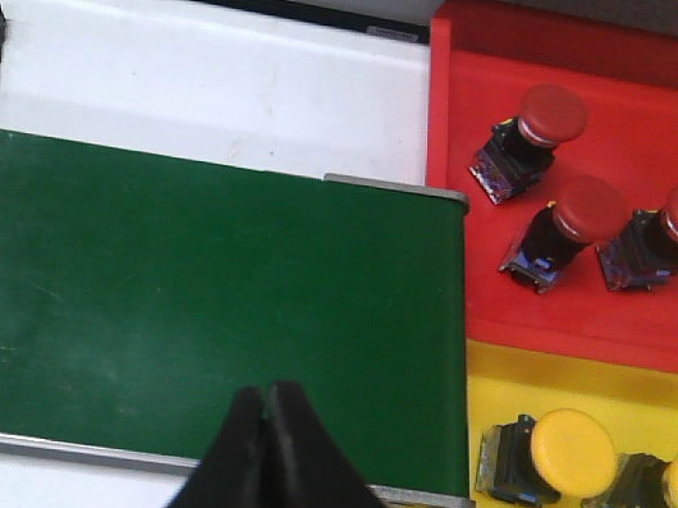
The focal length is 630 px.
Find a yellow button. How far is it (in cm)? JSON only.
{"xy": [571, 447], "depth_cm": 27.9}
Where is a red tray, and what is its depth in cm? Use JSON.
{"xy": [494, 50], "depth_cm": 46.3}
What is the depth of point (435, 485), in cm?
27.6
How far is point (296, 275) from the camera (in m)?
0.310
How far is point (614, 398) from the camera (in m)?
0.368
